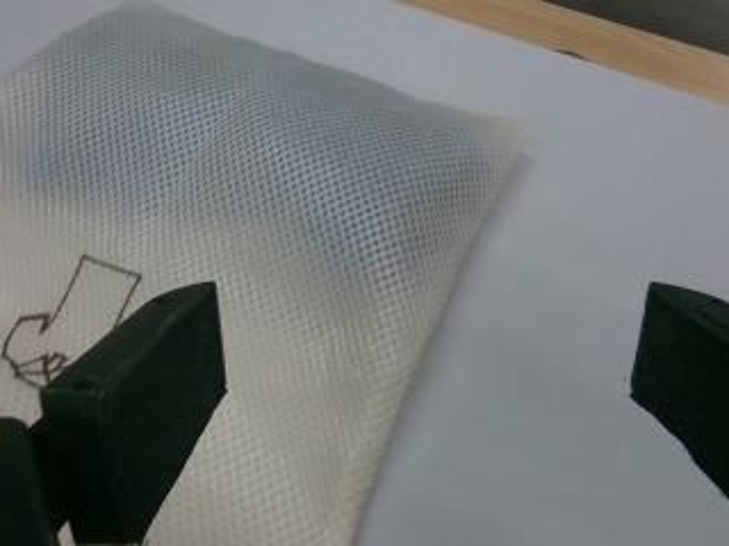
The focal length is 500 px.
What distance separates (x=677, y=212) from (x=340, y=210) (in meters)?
0.191

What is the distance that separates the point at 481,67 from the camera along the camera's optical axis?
33.4cm

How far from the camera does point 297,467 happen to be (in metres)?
0.194

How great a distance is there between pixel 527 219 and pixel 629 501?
0.142m

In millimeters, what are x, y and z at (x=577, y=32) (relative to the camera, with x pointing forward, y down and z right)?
(379, -189, 167)

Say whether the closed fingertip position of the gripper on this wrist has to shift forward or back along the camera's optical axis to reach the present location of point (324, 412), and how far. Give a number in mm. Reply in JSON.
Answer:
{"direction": "forward", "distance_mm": 89}

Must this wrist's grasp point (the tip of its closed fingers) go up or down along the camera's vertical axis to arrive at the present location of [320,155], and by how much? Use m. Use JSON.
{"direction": "up", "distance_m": 0.064}

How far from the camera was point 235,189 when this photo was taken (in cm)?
23.5

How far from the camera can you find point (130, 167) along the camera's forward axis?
246 mm

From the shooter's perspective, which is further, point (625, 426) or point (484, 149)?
point (484, 149)

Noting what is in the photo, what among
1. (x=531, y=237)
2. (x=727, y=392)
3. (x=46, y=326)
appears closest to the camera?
(x=727, y=392)

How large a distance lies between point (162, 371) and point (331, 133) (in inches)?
7.32

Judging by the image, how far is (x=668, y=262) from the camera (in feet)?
0.819

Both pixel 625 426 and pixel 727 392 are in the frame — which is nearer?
pixel 727 392

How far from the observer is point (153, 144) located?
0.818ft

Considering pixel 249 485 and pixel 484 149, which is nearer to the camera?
pixel 249 485

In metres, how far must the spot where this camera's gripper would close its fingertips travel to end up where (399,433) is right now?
0.109

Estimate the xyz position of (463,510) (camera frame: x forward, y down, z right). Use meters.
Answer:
(0.188, 0.092, 0.038)

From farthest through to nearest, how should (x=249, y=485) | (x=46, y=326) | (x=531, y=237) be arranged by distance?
(x=531, y=237)
(x=46, y=326)
(x=249, y=485)

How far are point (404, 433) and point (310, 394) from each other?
4.2 cm

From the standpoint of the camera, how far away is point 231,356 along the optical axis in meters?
0.215

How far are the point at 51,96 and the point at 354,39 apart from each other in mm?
192

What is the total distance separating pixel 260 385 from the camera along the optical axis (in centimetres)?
20.9

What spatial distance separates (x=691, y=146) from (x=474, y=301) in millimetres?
185

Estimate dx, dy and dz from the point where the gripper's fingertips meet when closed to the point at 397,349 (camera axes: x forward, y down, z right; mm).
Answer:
(92, 23, 0)

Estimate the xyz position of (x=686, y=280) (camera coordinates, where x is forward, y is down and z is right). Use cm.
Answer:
(24.4, 0.4, 16.5)

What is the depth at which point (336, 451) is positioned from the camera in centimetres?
19.4
